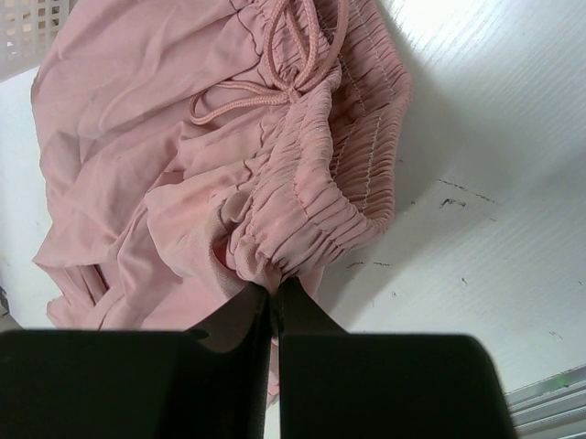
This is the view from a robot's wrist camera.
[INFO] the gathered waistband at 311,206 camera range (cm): 12.2
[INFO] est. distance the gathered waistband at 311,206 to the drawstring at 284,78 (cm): 10.9
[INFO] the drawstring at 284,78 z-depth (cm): 19.9
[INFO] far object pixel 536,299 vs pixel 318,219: pixel 536,299
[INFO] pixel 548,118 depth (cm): 17.4
